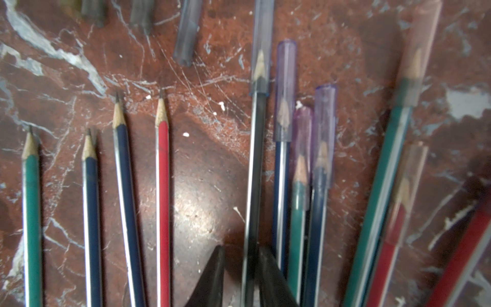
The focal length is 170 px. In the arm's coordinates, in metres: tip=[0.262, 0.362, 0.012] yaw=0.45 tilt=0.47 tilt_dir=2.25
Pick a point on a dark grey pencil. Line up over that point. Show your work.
Dark grey pencil: pixel (254, 173)
Where the gripper would land: (241, 253)
Gap right in the image ≈ 0.006 m
Gap up in the image ≈ 0.042 m
Image right, in the arm's axes = (cos(yaw), sin(yaw)) = (cos(0.45), sin(0.45)) = (0.900, 0.435)
Image up, in the arm's axes = (-sin(yaw), cos(yaw)) = (-0.435, 0.900)
Move = gap right · image right + gap up · image up = 0.006 · (0.900, 0.435) + 0.042 · (-0.435, 0.900) = (-0.013, 0.040) m
Target = tip + move = (0.262, 0.362) + (-0.013, 0.040) = (0.249, 0.402) m
Distance to move = √((-0.013)² + 0.040²) = 0.042 m
Lined up before the move (within 0.02 m)? 0.042 ≥ 0.02, so no
